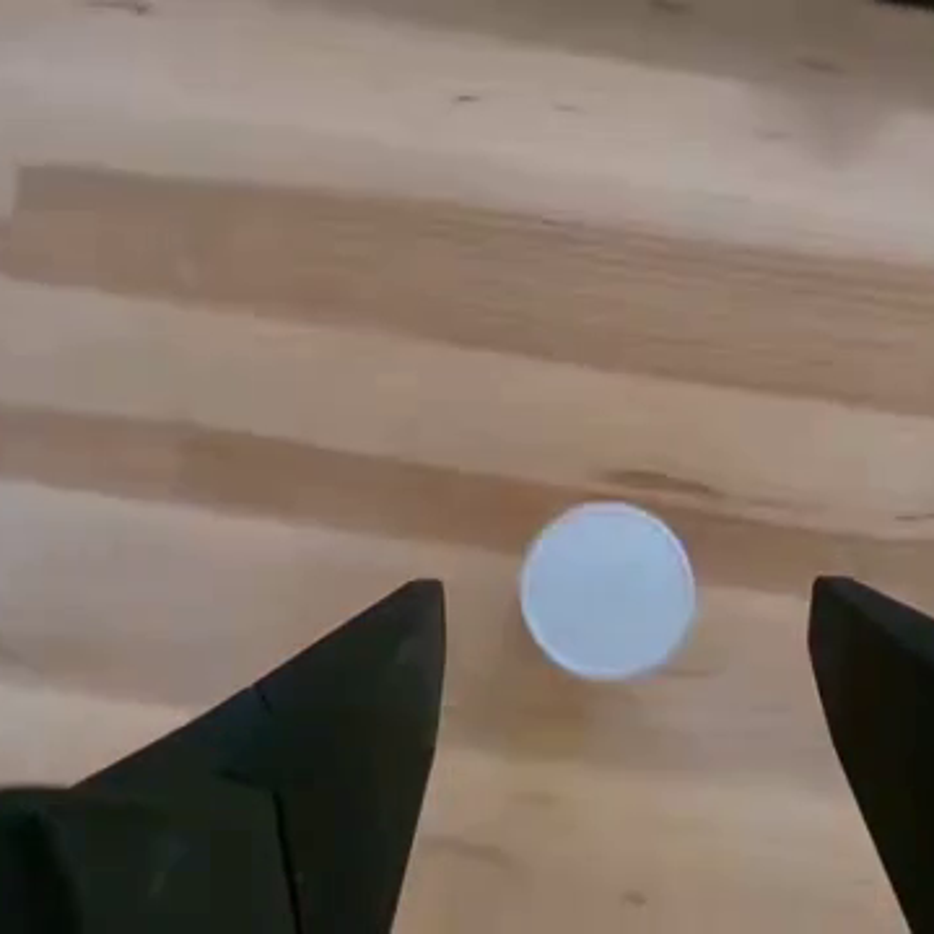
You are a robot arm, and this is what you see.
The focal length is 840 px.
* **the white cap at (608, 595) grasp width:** 2.6 centimeters
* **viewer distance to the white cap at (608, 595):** 12.5 centimeters
